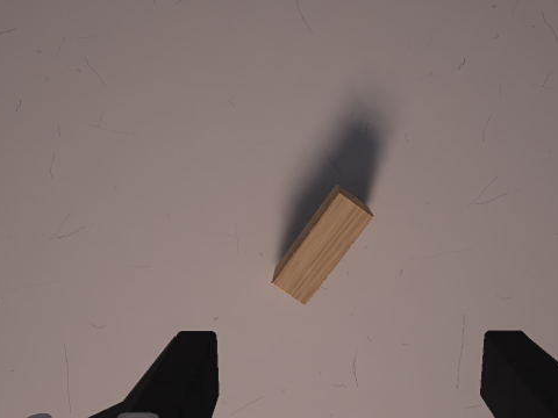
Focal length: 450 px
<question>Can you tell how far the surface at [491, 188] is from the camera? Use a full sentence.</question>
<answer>From the lens, the surface at [491, 188] is about 27.7 centimeters away.</answer>
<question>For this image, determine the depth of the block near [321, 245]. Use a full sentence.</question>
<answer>Along the camera's viewing axis, the block near [321, 245] is 26.1 centimeters out.</answer>
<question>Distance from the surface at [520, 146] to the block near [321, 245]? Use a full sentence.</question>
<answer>A straight line from the block near [321, 245] to the surface at [520, 146] would be 13.8 centimeters long.</answer>
